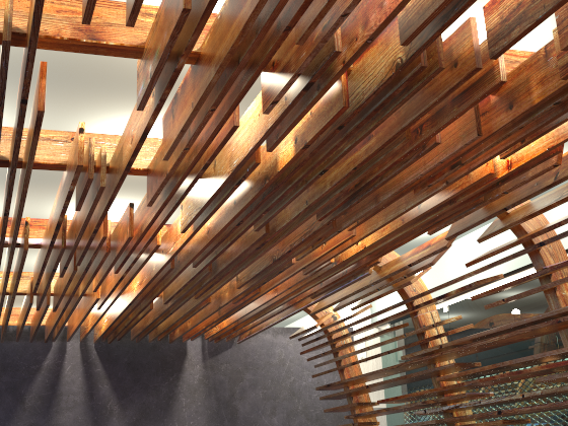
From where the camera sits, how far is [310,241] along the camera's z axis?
5.46 meters

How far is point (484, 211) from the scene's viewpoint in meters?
5.10

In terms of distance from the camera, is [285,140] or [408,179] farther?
[408,179]

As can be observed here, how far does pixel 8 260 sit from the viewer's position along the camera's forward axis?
5539 millimetres

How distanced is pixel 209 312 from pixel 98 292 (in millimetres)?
1212

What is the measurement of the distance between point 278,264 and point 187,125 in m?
2.63

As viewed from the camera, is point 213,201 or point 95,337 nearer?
point 213,201

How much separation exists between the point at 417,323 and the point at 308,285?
858mm

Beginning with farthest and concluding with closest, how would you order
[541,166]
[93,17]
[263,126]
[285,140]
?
1. [541,166]
2. [285,140]
3. [263,126]
4. [93,17]

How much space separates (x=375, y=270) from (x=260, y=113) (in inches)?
128

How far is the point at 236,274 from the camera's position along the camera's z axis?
626 cm

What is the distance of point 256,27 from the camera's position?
9.26ft

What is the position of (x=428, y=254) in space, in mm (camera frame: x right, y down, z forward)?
(930, 260, 5751)

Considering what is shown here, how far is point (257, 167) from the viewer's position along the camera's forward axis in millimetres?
4430

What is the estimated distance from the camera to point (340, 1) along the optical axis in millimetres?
2706

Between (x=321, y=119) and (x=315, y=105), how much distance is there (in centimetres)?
9

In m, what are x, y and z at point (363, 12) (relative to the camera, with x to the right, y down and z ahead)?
(0.26, -0.66, 2.89)

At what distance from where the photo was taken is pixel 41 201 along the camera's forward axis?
21.6 feet

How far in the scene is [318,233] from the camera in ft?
17.5

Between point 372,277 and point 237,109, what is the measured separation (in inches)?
132

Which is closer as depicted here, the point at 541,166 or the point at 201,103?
the point at 201,103

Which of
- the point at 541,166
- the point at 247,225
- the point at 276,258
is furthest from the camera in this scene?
the point at 276,258

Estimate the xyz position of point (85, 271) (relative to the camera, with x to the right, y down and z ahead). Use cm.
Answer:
(-131, 38, 595)
